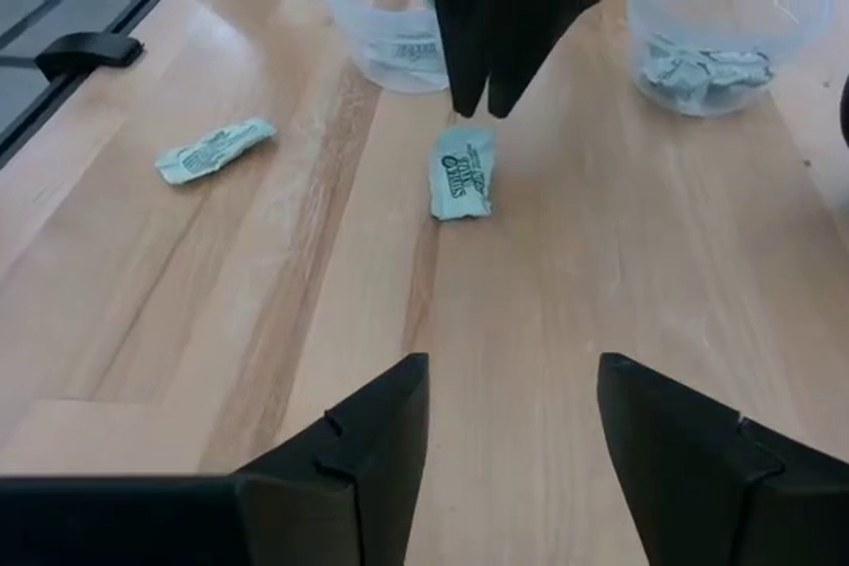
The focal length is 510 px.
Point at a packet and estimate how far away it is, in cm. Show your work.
Pixel: (461, 173)
Endpoints: (430, 173), (491, 173)
Size in the image = 491 - 430 = 61 px
Physical size ≈ 3.1 cm
Distance = focal length · physical size / size in the image = 510 · 3.1 / 61 = 25.9 cm
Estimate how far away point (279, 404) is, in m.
0.185
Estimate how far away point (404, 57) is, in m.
0.279
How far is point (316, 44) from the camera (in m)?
0.335
